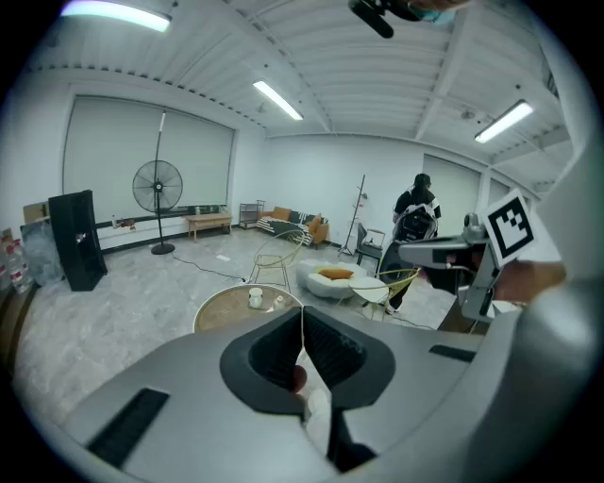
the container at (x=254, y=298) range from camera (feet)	2.3
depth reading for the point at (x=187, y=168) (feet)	7.6
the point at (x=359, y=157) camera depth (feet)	9.5
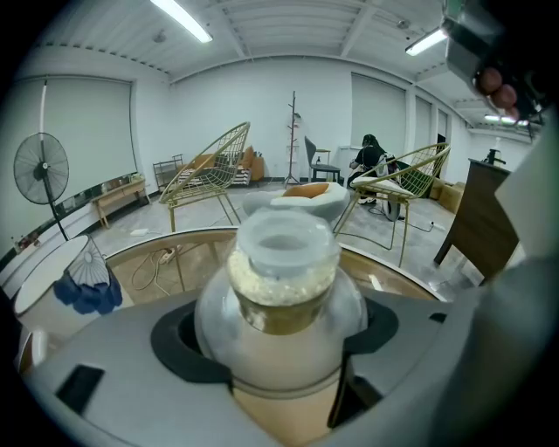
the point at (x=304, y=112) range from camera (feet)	7.1
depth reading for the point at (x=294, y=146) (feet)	7.7
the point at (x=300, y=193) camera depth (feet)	2.9
